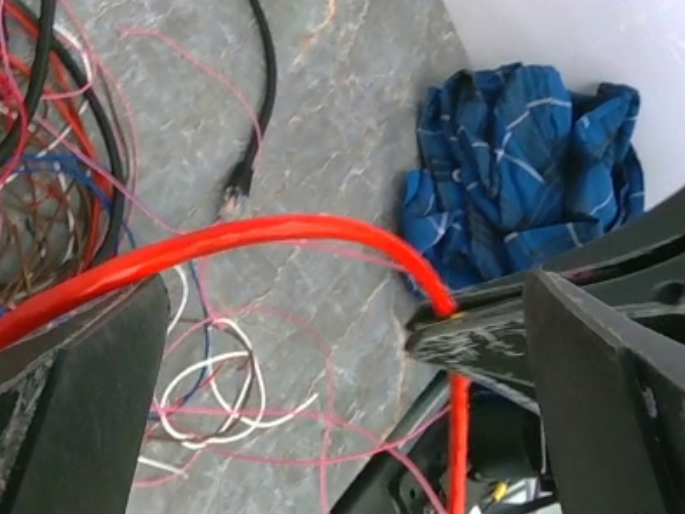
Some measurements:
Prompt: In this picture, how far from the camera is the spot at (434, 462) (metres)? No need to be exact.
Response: 0.51 metres from the camera.

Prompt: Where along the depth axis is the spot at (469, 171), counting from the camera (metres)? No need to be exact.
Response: It's about 0.57 metres away.

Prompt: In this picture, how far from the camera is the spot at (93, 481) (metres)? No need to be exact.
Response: Roughly 0.11 metres from the viewpoint.

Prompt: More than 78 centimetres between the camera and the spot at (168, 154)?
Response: Nope

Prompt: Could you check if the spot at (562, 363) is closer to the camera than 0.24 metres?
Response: Yep

